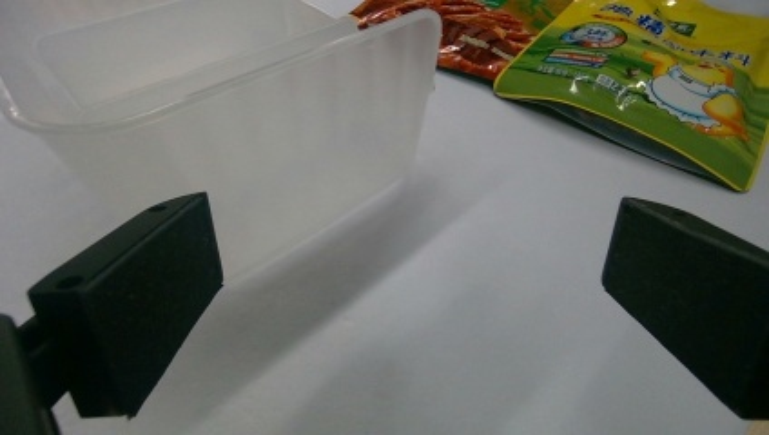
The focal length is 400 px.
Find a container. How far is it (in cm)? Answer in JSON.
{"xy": [236, 98], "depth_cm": 10.7}
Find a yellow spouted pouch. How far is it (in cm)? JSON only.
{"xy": [648, 67], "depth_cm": 24.0}
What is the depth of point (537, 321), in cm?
16.0
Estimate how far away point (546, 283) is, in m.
0.17
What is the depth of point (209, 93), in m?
0.10
